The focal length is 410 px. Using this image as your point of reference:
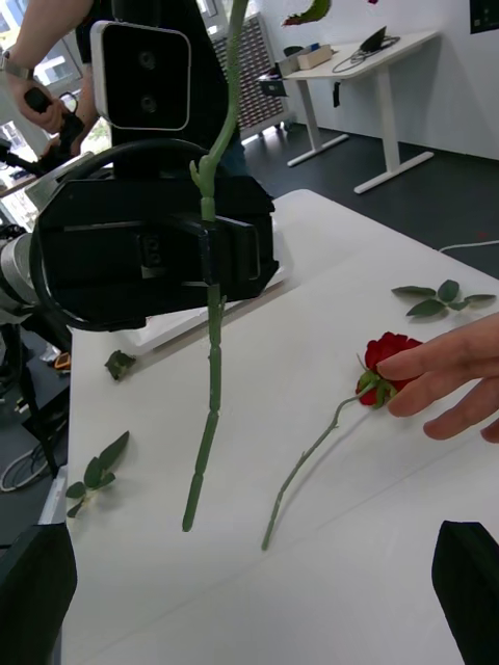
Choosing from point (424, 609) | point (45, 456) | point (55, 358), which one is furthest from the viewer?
point (55, 358)

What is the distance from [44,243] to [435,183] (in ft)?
9.018

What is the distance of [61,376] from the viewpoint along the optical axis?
2.004m

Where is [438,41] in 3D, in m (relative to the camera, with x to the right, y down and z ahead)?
(1.094, -1.658, 2.283)

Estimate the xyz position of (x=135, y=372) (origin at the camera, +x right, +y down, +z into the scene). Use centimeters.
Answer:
(-20.7, 7.3, 77.7)

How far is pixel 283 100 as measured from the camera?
4308mm

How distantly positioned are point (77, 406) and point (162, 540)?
36.1 centimetres

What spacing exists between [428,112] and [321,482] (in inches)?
114.44

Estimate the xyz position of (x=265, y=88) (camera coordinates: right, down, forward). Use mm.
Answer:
(160, -1853, 3060)

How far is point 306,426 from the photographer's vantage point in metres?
0.543

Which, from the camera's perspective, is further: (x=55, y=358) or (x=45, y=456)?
(x=55, y=358)

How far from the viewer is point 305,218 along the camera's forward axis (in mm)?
1010

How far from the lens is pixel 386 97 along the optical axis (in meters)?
2.465

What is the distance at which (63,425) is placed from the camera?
1917mm

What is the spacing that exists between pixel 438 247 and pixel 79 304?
211.8 cm

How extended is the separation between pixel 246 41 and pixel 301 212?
3.891 meters

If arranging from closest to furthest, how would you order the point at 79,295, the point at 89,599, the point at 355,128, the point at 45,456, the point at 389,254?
the point at 79,295, the point at 89,599, the point at 389,254, the point at 45,456, the point at 355,128

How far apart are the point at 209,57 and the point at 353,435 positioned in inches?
42.38

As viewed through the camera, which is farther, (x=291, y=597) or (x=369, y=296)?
(x=369, y=296)

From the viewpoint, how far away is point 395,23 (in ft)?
8.121

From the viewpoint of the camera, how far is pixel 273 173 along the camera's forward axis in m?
3.586

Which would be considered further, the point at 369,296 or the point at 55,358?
the point at 55,358

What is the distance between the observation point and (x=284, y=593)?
1.315ft
